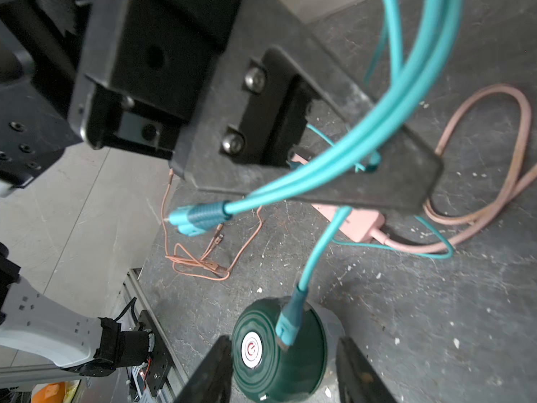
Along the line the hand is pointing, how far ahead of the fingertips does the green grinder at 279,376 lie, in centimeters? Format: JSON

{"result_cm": 5.5}

